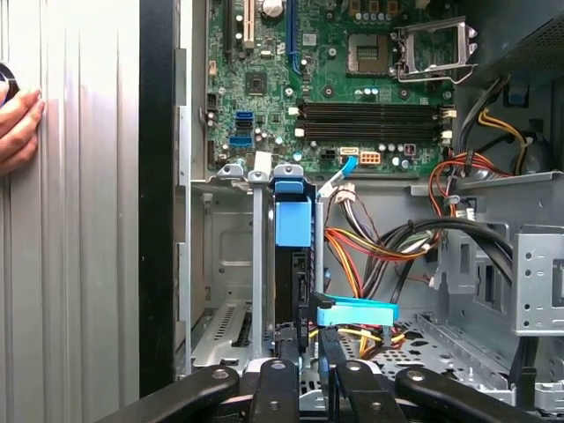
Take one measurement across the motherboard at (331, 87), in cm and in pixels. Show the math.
Physical size ≈ 24.4 cm
Opposite edges: (207, 86), (452, 88)
Apparent size = sqrt((452 - 207)^2 + (88 - 86)^2) = 245 px
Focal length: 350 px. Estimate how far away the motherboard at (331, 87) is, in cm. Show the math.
Depth = focal length * physical size / apparent size = 350 * 24.4 / 245 = 34.9 cm
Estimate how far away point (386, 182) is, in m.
0.36
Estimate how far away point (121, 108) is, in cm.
36.0
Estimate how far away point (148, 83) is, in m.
0.19
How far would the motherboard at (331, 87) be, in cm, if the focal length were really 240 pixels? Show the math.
Depth = focal length * physical size / apparent size = 240 * 24.4 / 245 = 23.9 cm
